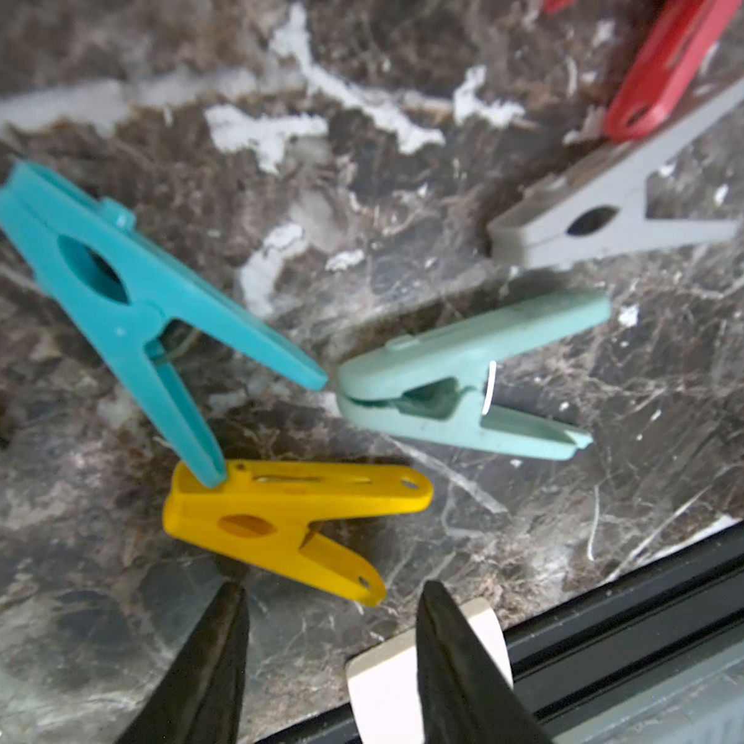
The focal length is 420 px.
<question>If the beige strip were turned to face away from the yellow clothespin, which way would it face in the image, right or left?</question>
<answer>right</answer>
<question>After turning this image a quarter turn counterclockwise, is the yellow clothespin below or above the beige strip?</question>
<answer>below</answer>
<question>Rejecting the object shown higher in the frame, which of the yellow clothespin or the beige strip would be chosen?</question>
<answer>the beige strip</answer>
